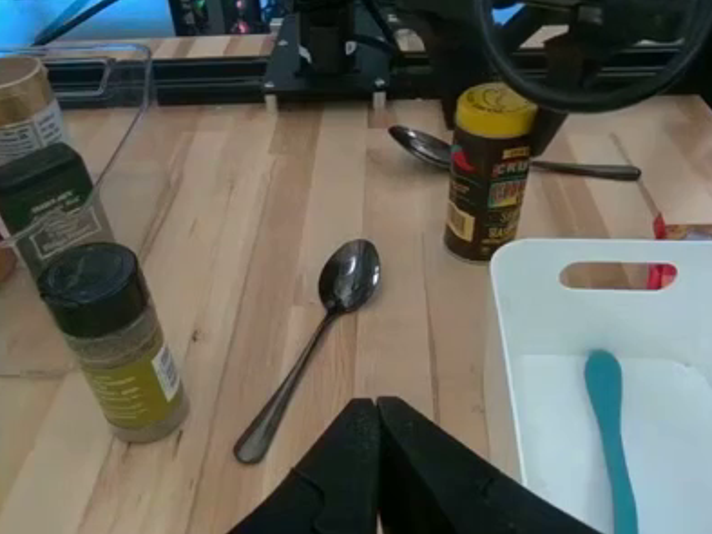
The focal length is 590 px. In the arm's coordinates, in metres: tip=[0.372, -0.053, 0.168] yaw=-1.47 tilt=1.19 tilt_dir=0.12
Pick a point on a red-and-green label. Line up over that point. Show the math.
Red-and-green label: at (491, 149)
Going straight down, the gripper lands: below the image
Gap right in the image ~ 0.082 m
Gap up in the image ~ 0.258 m
Image right, in the arm's axes = (cos(yaw), sin(yaw)) = (cos(-1.47), sin(-1.47)) = (0.101, -0.995)
Image up, in the arm's axes = (-sin(yaw), cos(yaw)) = (0.995, 0.101)
Move = gap right * image right + gap up * image up = 0.082 * (0.101, -0.995) + 0.258 * (0.995, 0.101) = (0.265, -0.056) m
New position = tip + move = (0.372, -0.053) + (0.265, -0.056) = (0.637, -0.109) m
Length of the move = sqrt(0.265**2 + (-0.056)**2) = 0.271 m
Lined up to begin with (within 0.02 m)? 0.271 >= 0.02, so no
